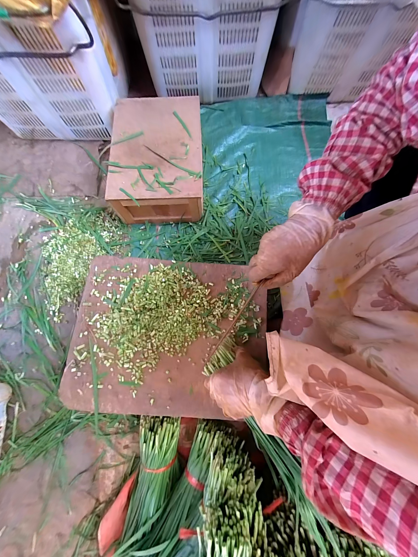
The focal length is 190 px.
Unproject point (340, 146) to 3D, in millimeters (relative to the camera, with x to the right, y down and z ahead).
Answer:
(170, -171, 252)

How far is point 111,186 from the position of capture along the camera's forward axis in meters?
0.538

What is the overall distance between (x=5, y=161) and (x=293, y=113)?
3.700 ft

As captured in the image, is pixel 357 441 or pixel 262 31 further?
pixel 262 31

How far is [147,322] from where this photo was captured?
1.370 ft

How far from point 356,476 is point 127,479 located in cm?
54.7

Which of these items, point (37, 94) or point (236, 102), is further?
point (236, 102)

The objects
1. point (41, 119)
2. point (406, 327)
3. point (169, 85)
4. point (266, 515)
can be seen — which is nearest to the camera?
point (406, 327)

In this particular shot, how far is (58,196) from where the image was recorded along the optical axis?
69.8 centimetres

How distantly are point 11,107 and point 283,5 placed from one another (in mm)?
911

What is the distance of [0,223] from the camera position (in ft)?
2.228

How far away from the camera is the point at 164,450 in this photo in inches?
16.43

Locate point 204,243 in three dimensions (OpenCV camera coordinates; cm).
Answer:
(-1.6, -11.3, 63.0)

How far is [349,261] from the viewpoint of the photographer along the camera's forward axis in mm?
368

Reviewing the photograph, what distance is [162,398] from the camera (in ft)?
1.283

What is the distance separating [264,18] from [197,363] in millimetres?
980

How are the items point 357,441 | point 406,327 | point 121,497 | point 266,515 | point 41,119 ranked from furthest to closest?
point 41,119, point 121,497, point 266,515, point 406,327, point 357,441

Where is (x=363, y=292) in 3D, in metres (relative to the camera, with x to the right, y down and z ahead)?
(0.275, 0.025, 0.345)

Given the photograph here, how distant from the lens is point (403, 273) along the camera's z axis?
324 mm

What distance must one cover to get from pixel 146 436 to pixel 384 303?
53.9 cm

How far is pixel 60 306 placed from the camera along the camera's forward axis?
0.594 metres

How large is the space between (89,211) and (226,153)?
544 mm
